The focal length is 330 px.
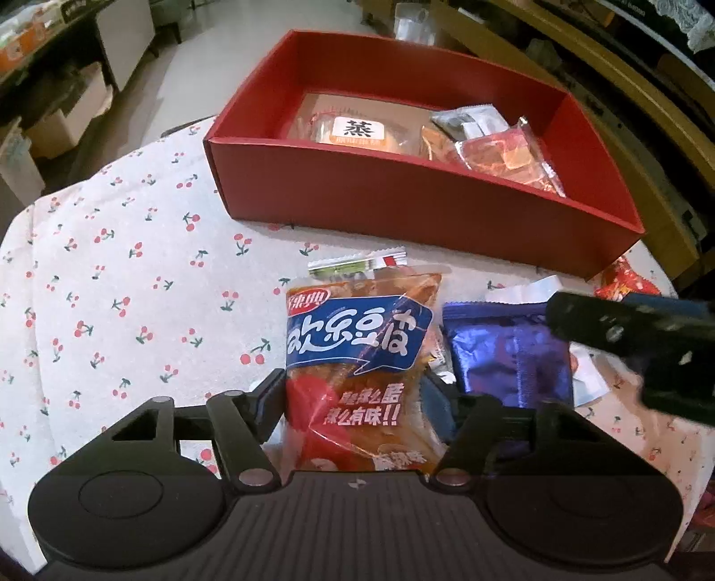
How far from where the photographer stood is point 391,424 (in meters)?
0.128

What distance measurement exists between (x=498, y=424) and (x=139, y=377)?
0.182 m

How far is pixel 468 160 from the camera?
20.4cm

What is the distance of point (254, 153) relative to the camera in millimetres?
156

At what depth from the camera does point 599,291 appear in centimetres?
19.6

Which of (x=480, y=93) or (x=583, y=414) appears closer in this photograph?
(x=583, y=414)

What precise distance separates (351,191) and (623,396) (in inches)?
9.47

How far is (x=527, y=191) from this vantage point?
15.9 cm

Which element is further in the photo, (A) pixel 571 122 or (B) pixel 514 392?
(A) pixel 571 122

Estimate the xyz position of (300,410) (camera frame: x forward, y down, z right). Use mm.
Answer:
(125, 42, -23)

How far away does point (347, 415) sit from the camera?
0.408 ft

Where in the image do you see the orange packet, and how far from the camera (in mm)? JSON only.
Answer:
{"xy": [358, 358], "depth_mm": 130}

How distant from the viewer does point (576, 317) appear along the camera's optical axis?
10.1cm

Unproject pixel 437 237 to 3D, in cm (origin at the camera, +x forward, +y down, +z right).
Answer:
(20.9, -4.3, 5.1)

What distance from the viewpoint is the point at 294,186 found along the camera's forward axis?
0.585ft

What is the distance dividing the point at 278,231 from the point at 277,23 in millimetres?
1523

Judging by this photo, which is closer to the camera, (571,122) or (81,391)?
(81,391)

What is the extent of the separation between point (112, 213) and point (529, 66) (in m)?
0.544
